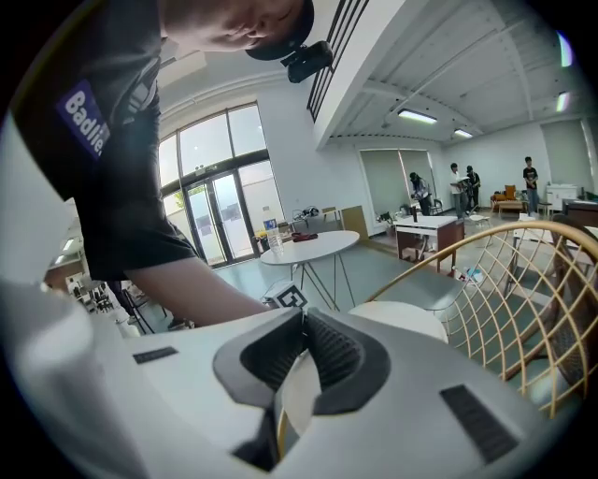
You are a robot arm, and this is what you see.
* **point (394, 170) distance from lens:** 378 cm
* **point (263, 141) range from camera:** 323 cm
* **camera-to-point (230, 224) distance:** 341 cm
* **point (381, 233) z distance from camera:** 381 cm
